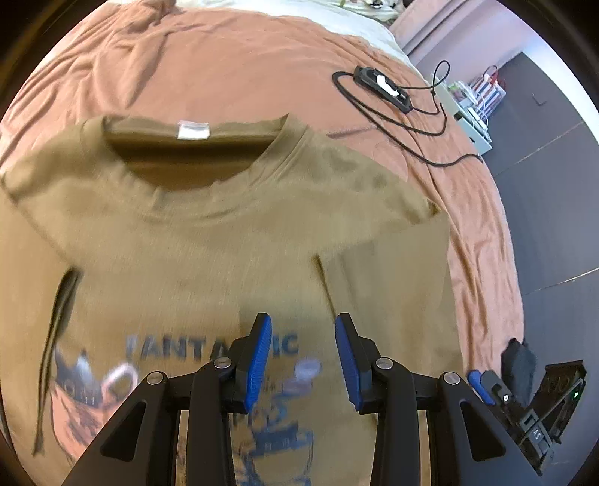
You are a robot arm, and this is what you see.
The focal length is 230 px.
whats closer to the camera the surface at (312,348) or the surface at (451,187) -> The surface at (312,348) is the nearer one.
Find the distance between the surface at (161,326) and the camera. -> I'd say 11 centimeters.
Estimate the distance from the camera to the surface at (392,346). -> It's about 16 centimeters away.
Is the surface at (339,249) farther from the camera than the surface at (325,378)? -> yes
